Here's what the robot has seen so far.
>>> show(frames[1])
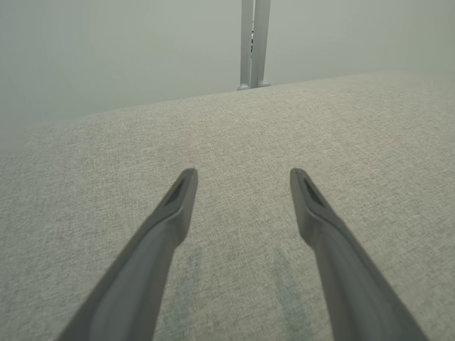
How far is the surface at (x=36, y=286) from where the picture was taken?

0.122 metres.

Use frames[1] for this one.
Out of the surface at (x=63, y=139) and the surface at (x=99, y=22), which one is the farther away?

The surface at (x=99, y=22).

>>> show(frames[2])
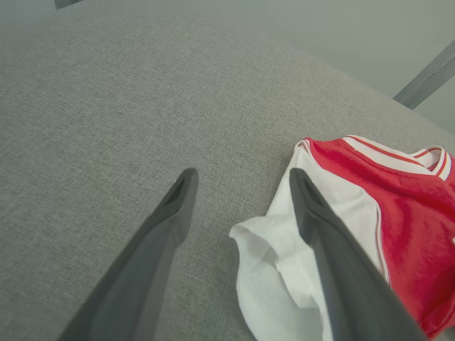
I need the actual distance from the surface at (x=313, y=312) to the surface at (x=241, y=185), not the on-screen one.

0.102 metres.

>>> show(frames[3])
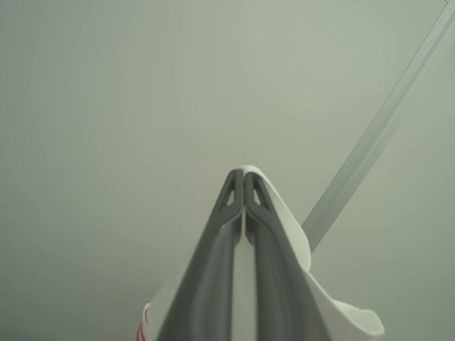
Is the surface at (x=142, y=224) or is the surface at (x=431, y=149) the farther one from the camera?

The surface at (x=431, y=149).

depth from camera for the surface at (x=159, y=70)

0.418 metres.

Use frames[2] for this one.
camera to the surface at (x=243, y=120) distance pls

0.225 metres.

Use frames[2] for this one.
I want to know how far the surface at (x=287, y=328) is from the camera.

0.149 metres.

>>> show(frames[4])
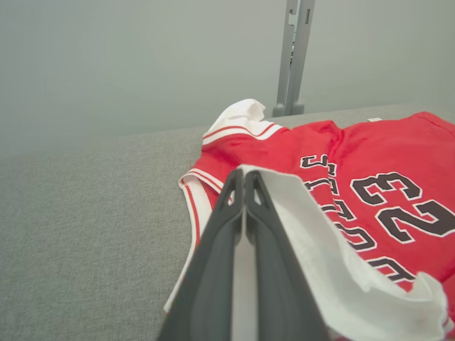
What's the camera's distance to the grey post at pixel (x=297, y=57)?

0.659 metres.

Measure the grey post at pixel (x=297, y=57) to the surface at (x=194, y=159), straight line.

0.526 metres.

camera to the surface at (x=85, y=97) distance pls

0.610 metres.

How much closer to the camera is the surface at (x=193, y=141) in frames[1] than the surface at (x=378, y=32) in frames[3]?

0.261 metres.

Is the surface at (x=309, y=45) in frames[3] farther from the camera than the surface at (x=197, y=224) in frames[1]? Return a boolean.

True

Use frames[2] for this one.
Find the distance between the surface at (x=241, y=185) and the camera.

0.187 metres.

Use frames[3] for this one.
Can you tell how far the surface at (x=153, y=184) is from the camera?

0.468 metres.

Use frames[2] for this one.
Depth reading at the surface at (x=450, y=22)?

0.486 metres.

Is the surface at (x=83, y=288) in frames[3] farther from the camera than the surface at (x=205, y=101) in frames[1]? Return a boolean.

True

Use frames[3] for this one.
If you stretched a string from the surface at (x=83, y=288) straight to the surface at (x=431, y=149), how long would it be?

0.909 metres.

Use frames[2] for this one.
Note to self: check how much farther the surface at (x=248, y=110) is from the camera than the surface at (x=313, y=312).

0.076 metres.

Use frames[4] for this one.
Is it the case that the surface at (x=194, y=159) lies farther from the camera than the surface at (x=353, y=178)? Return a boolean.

True

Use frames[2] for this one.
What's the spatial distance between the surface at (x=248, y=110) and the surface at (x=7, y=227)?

0.204 metres.

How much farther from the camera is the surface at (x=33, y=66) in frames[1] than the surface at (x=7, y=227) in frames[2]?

0.327 metres.

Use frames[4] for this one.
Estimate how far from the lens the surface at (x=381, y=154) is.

0.305 metres.

